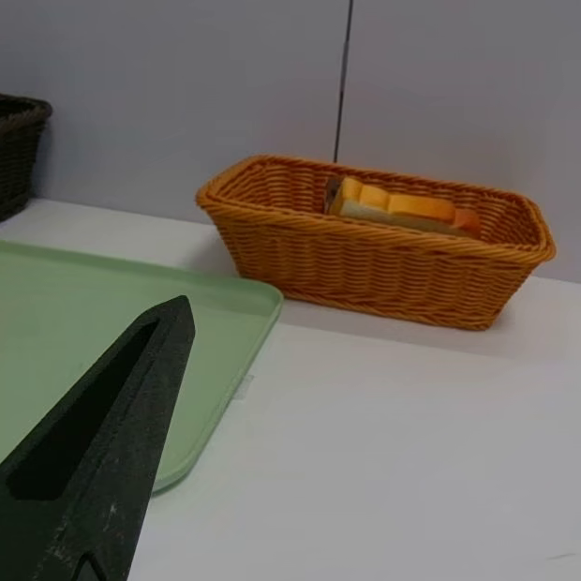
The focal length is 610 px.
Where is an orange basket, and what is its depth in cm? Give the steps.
Position in the image: (359, 265)
Edge pixels: (211, 217), (534, 267)
Span in the image = √((534 - 211)² + (267 - 217)²) = 327 px
Real span ≈ 25.5 cm
Depth = focal length · real span / span in the image = 610 · 25.5 / 327 = 47.6 cm
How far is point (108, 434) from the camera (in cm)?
8.2
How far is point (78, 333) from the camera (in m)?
0.43
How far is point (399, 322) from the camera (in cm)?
52.1
